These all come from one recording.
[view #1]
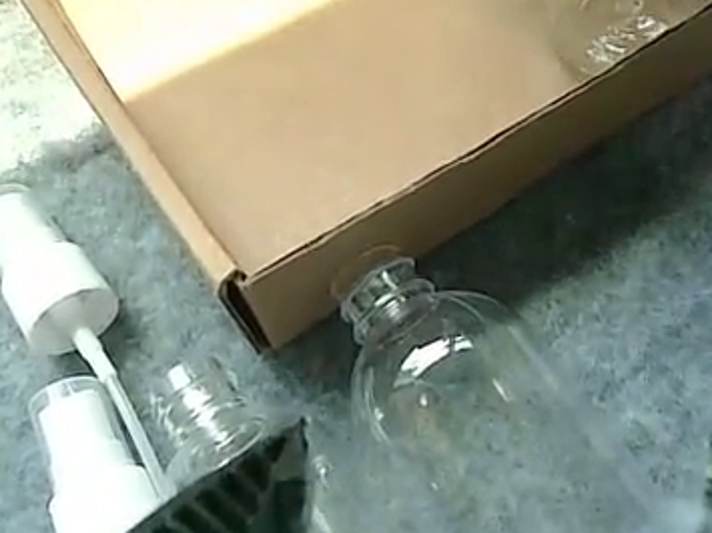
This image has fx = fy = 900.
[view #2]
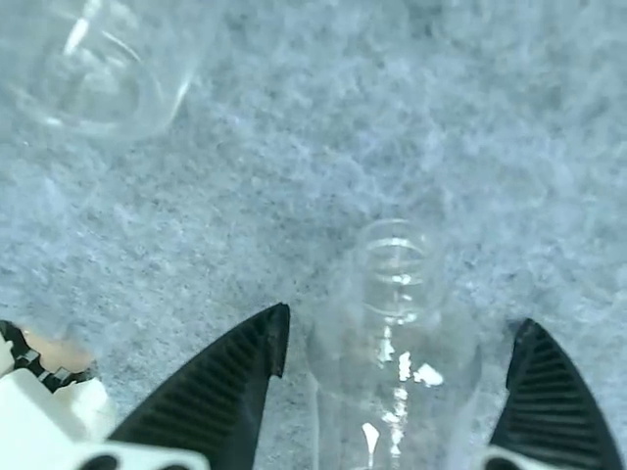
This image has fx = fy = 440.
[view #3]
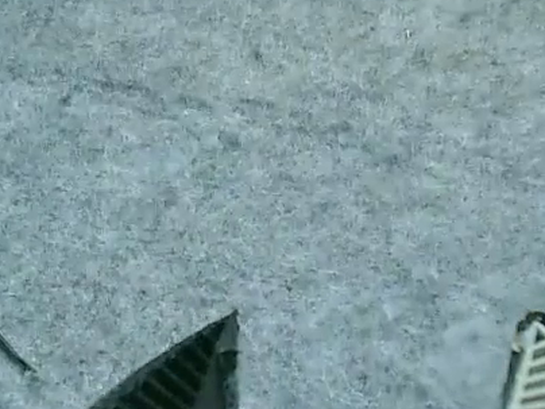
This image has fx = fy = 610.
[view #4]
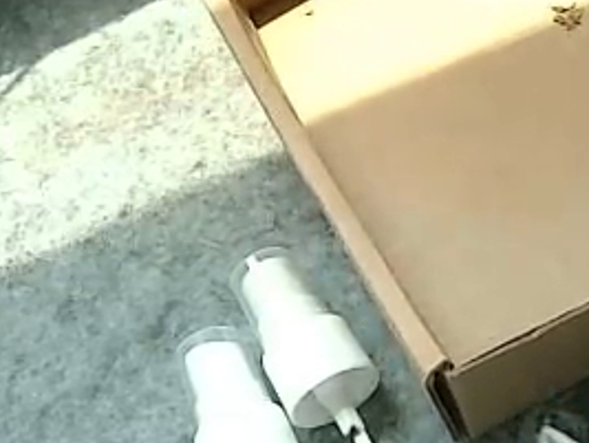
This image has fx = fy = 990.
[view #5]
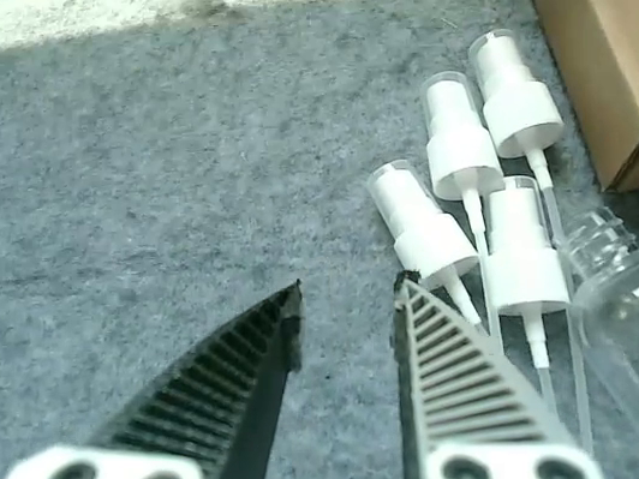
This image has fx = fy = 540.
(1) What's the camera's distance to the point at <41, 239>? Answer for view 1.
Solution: 21.4 cm
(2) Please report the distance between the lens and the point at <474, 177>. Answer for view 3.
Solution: 19.0 cm
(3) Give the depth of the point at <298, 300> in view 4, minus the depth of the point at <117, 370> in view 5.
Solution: 3.6 cm
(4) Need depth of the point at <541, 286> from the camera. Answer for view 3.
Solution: 17.7 cm
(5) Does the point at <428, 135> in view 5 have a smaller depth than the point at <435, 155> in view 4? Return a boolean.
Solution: True
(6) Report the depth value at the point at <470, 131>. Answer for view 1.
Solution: 23.0 cm
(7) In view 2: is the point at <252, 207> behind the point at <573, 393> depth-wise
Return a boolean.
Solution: True
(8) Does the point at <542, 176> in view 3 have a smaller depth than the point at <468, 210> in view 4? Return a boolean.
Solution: True
